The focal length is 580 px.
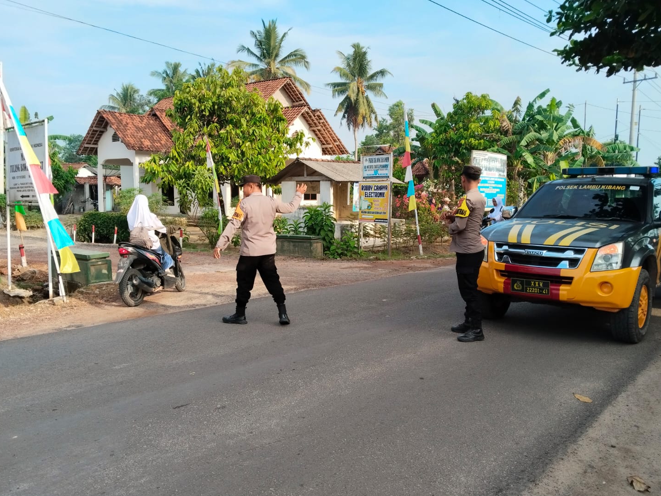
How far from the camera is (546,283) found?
636 centimetres

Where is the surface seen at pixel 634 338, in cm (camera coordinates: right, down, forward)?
(332, 98, 639)

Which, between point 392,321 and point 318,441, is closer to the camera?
point 318,441

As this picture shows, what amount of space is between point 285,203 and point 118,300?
409cm

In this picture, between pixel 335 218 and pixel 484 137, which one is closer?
pixel 335 218

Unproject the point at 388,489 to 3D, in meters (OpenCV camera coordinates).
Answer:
(0.33, 1.37, 3.29)

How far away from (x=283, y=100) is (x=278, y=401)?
28.3m

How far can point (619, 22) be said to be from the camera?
28.1 ft

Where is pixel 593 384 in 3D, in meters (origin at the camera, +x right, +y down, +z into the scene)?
(2.32, 1.20, 5.15)

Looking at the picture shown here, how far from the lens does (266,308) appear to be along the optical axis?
28.0ft

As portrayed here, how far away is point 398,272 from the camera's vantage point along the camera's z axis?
13.2 m

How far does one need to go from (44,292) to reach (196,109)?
9542 millimetres

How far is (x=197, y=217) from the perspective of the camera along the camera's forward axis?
20.2 m

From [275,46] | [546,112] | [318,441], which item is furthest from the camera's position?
[275,46]

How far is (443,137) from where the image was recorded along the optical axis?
26.2 meters

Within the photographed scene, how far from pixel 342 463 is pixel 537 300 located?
3757 mm

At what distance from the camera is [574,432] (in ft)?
13.6

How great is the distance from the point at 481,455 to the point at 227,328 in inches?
160

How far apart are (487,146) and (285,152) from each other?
9.57 metres

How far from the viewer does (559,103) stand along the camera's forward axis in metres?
25.3

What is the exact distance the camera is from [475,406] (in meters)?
4.56

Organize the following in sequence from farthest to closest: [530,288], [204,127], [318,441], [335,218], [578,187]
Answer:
[204,127] → [335,218] → [578,187] → [530,288] → [318,441]

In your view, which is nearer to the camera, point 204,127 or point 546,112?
point 204,127
